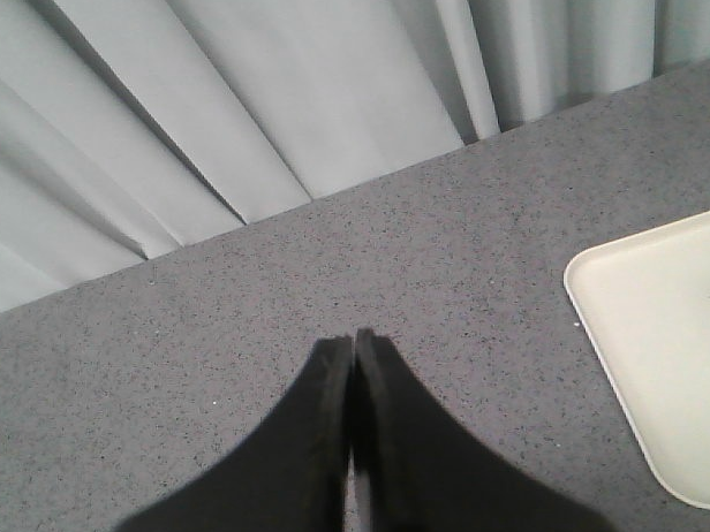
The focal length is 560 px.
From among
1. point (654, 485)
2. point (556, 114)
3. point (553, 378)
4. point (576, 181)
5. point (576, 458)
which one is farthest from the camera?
point (556, 114)

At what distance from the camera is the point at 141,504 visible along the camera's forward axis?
0.519 meters

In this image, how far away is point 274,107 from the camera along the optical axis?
0.584 m

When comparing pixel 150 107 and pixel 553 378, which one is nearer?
pixel 553 378

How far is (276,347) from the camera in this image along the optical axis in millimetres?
569

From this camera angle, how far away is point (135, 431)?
1.865ft

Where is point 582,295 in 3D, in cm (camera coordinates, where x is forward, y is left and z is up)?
(48.7, -19.4, -2.5)

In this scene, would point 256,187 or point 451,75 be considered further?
point 256,187

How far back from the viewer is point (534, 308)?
0.500 metres

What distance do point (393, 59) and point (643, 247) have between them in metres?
0.287

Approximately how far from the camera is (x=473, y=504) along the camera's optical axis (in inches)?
2.50

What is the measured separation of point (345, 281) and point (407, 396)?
0.498 meters

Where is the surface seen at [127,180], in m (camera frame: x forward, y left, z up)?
(0.600, 0.242, 0.091)

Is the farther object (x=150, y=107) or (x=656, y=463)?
(x=150, y=107)

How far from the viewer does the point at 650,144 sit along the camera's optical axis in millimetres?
558

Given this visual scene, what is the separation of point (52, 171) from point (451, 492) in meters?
0.651

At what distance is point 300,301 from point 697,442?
1.192ft

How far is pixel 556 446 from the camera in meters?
0.431

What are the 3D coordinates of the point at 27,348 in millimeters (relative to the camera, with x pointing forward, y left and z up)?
(695, 398, -100)

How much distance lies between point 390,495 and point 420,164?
609mm

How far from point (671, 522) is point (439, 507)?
0.400m

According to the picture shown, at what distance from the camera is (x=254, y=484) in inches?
2.65

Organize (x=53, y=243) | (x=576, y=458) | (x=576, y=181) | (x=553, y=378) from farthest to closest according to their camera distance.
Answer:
(x=53, y=243)
(x=576, y=181)
(x=553, y=378)
(x=576, y=458)
